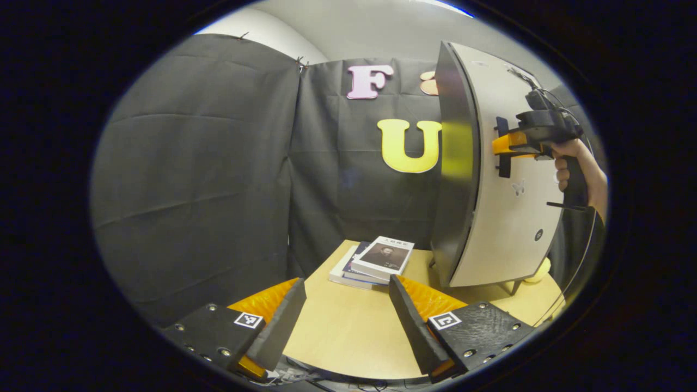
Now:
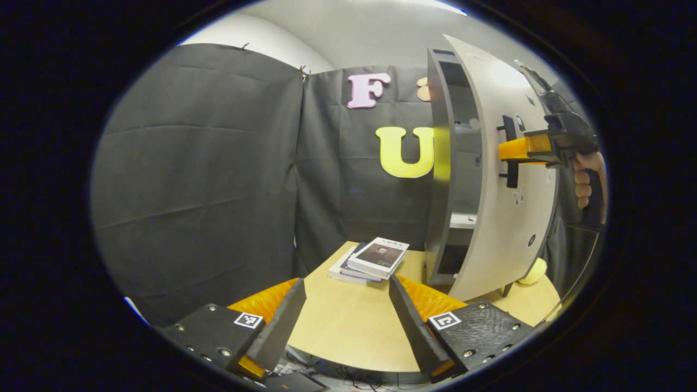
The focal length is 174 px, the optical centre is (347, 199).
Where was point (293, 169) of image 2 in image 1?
[287, 162]
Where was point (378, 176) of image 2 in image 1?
[379, 171]
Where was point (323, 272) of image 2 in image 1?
[324, 275]
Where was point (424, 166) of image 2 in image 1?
[429, 160]
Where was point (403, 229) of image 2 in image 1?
[406, 227]
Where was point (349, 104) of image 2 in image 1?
[349, 95]
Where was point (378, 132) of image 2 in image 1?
[380, 124]
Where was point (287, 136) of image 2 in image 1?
[282, 127]
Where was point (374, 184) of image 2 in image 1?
[376, 179]
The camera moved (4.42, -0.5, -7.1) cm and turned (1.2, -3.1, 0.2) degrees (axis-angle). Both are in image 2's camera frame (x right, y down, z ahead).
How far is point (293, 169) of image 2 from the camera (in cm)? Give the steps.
In image 1: (287, 162)
Lens distortion: too large to triangulate
Depth: about 103.4 cm
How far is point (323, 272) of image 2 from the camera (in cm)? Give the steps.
In image 1: (324, 275)
Lens distortion: too large to triangulate
Depth: about 70.2 cm
